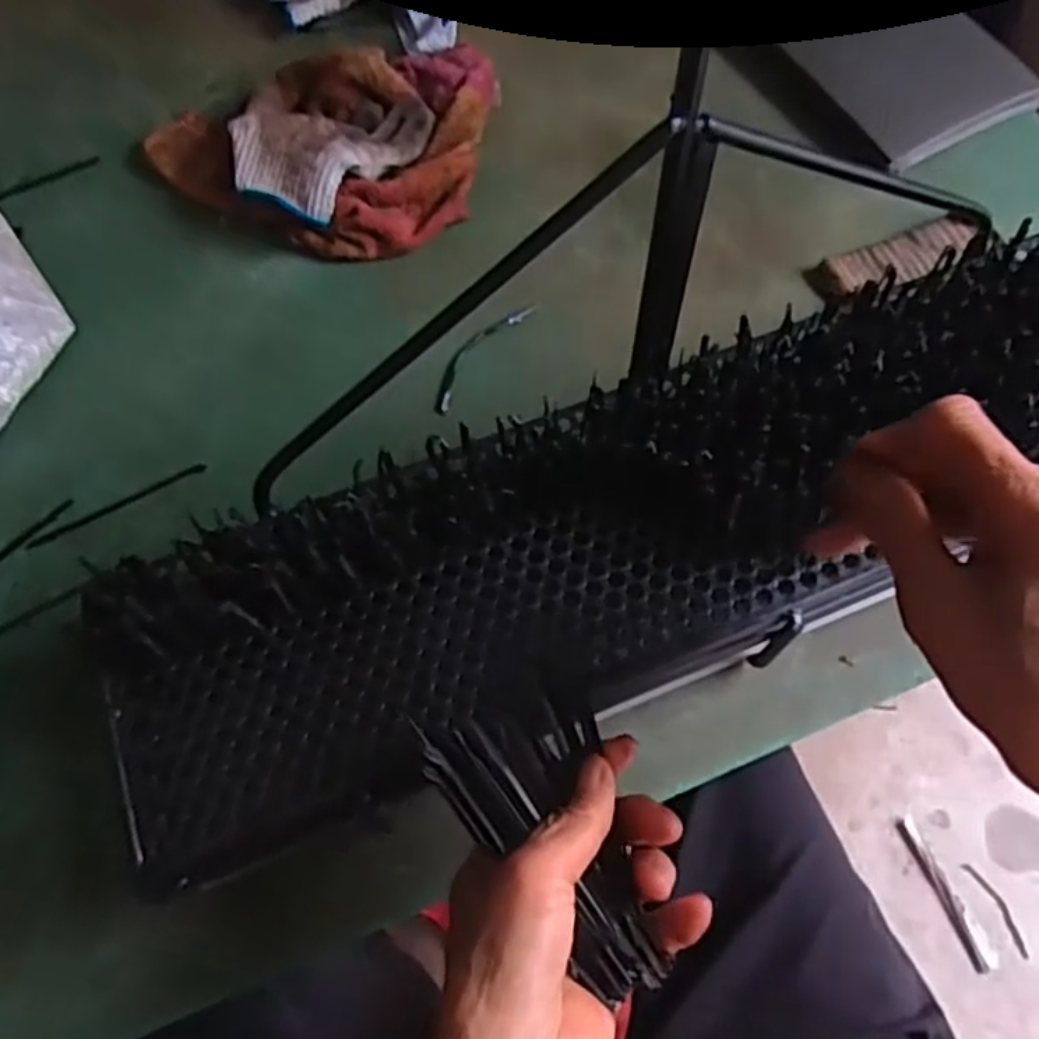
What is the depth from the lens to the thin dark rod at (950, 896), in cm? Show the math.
Edges: (903, 815), (990, 971)
True size parallel to the image plane ~ 20.3 cm
Apparent size = sqrt((990 - 903)**2 + (971 - 815)**2) = 179 px
Focal length ~ 830 px
Depth = focal length * true size / apparent size = 830 * 20.3 / 179 = 94.1 cm
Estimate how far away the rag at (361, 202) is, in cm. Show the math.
Edges: (142, 147), (484, 134)
True size parallel to the image plane ~ 24.3 cm
Apparent size = sqrt((484 - 142)**2 + (147 - 134)**2) = 342 px
Depth = focal length * true size / apparent size = 830 * 24.3 / 342 = 59.0 cm
